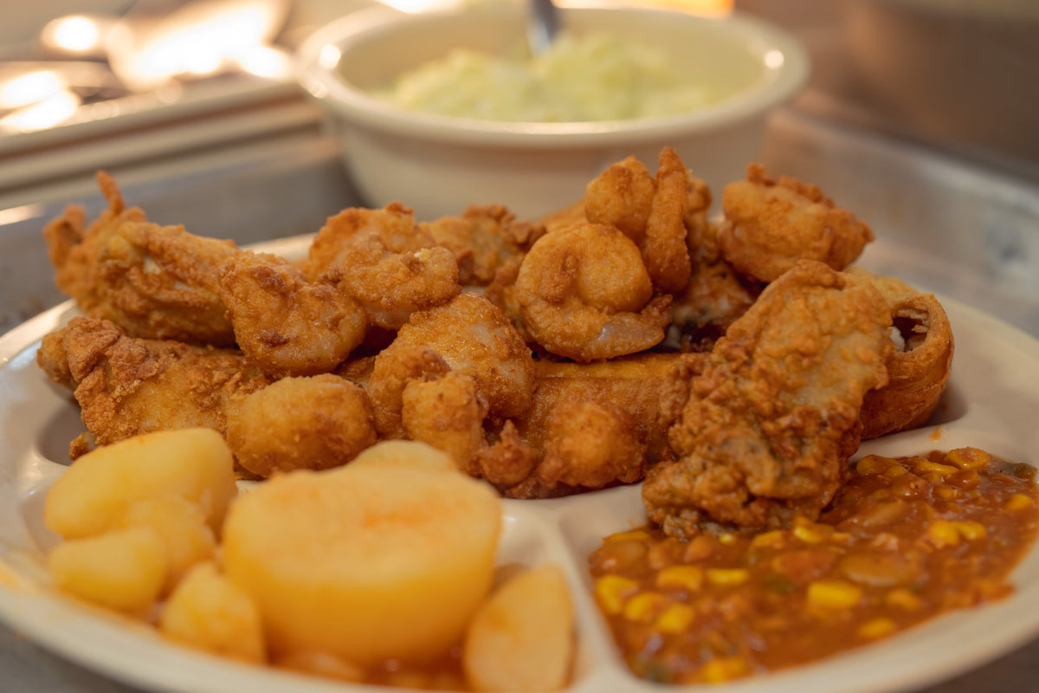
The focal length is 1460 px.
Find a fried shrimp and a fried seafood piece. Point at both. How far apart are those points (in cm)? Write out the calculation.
Fried shrimp: at (139, 271), depth ≈ 36.5 cm
Fried seafood piece: at (775, 406), depth ≈ 31.2 cm
Gap across the image ≈ 15.3 cm
Depth gap = 36.5 − 31.2 = 5.3 cm
Total distance = √(gap across the image² + depth gap²) = √(15.3² + 5.3²) = 16.2 cm
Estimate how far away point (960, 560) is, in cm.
29.9
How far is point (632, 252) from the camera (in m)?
0.350
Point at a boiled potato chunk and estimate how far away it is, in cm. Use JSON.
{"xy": [364, 559], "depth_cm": 26.8}
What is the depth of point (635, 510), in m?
0.328
